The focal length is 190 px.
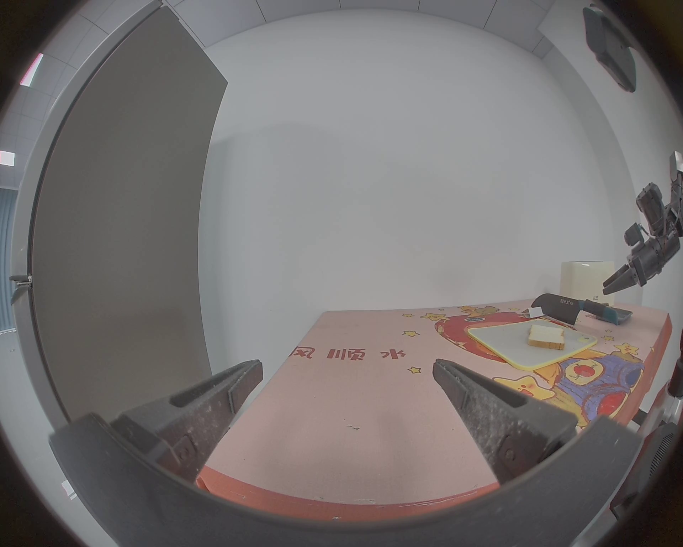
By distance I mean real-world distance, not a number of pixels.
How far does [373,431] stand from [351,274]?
517 mm

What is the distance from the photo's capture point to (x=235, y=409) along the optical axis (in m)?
0.07

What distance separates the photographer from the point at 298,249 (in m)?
0.65

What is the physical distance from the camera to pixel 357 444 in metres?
0.13

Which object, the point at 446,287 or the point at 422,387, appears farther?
the point at 446,287

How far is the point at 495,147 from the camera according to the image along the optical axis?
58.8cm

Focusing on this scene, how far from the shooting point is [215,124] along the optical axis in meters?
0.64

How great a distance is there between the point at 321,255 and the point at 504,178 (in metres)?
0.85

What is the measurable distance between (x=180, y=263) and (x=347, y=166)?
642 mm

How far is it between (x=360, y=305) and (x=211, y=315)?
2.014 feet

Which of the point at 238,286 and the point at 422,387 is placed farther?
the point at 238,286

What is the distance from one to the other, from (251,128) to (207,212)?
1.352 feet

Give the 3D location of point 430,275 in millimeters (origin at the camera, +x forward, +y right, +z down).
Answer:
(620, 314, 9)

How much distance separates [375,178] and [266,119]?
55.2 cm

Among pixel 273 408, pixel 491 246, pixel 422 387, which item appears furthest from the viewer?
pixel 491 246

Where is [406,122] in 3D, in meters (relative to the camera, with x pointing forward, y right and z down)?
(0.609, 0.261, -0.614)

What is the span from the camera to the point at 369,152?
0.62 metres

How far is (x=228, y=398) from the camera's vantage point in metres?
0.06

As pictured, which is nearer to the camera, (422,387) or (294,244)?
(422,387)

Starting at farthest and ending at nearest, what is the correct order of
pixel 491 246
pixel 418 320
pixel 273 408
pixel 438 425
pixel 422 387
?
pixel 491 246 > pixel 418 320 > pixel 422 387 > pixel 273 408 > pixel 438 425

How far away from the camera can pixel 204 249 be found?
667 millimetres

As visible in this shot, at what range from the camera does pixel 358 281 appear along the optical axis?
63.7 cm

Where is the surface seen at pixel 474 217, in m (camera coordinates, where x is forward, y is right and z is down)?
(0.606, 0.509, -0.213)
